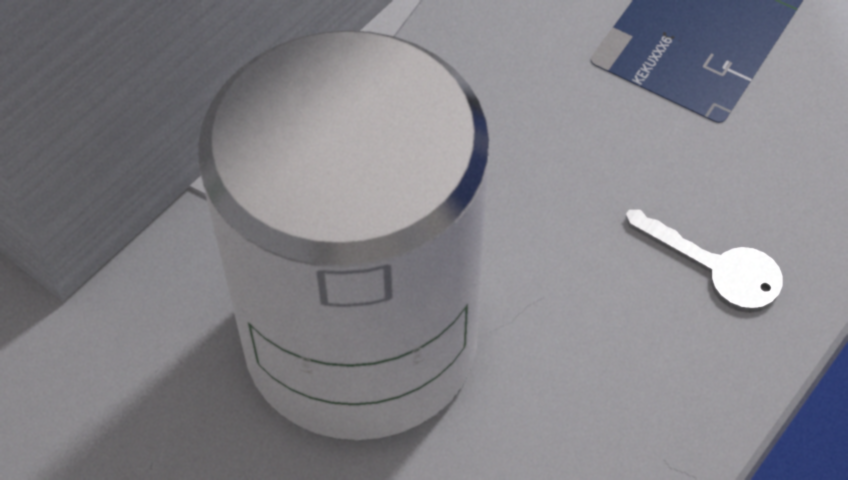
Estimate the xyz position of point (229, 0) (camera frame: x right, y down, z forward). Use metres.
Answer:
(-0.060, -0.074, 0.427)

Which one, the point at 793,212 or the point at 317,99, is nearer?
the point at 317,99

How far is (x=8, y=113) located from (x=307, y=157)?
0.089m

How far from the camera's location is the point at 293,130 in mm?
347

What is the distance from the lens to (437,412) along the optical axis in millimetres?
421

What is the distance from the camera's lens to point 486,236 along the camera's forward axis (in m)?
0.461

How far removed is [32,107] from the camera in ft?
1.243

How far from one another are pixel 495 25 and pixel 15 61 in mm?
202

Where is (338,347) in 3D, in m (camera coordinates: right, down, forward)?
(-0.023, 0.029, 0.366)

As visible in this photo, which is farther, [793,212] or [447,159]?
[793,212]

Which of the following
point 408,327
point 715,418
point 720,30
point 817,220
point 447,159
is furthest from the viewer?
point 720,30

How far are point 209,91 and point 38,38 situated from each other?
0.290 ft

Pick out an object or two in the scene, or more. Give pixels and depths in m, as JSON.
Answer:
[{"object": "key", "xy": [727, 269], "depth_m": 0.449}]

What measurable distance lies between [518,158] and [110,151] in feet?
0.462

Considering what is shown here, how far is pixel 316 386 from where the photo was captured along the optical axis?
38.9cm

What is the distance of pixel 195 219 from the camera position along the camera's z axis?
0.465 metres

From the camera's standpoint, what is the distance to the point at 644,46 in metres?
0.504

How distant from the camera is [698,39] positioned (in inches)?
19.91
